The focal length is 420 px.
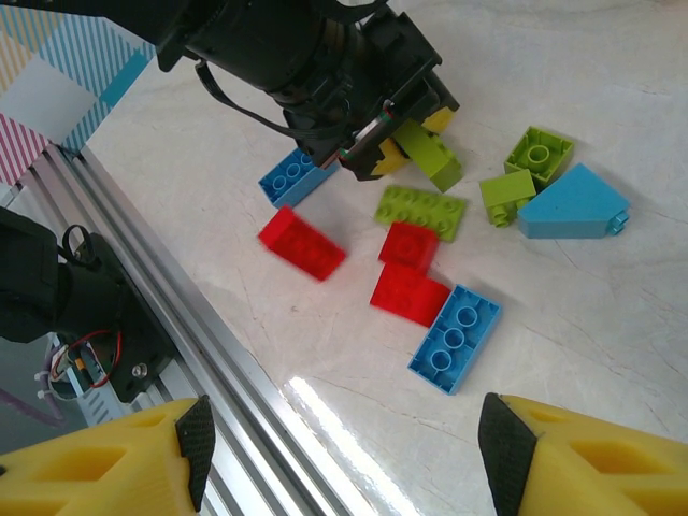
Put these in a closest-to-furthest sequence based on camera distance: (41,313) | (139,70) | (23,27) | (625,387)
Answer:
(625,387) → (41,313) → (23,27) → (139,70)

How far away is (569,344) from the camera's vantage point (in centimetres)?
25.7

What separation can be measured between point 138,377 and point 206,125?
0.268 meters

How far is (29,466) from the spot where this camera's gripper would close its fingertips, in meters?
0.057

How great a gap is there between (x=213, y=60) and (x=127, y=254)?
31.9cm

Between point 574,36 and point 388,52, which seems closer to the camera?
point 388,52

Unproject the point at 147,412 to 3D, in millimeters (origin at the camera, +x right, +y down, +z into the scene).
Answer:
(-37, 30, 82)

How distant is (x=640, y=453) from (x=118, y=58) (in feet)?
2.291

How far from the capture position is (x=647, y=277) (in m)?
0.250

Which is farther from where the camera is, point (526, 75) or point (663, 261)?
point (526, 75)

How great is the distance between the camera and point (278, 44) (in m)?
0.191

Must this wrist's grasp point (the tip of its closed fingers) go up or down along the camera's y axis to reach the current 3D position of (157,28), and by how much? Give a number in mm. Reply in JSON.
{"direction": "up", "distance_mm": 123}

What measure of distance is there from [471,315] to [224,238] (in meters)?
0.240

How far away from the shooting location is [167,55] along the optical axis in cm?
17.6

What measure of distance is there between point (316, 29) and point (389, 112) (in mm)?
67

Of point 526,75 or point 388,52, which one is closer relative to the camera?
point 388,52

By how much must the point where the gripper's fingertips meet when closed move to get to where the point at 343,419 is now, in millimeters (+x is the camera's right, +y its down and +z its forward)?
(2, 79, 208)

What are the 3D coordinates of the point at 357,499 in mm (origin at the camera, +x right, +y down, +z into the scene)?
(12, 161, 281)

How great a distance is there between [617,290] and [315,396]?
8.39 inches

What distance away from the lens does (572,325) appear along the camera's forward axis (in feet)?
0.850

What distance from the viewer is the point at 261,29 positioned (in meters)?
0.182

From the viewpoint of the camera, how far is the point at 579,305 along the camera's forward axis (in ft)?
0.855

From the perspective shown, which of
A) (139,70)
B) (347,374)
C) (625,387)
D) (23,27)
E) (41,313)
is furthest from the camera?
(139,70)

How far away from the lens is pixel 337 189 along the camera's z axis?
1.188ft

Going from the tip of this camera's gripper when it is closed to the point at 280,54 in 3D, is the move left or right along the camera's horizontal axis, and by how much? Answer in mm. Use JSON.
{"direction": "left", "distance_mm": 29}

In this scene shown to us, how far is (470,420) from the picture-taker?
267 millimetres

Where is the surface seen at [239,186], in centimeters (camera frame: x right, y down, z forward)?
(-9.7, -7.1, 41.1)
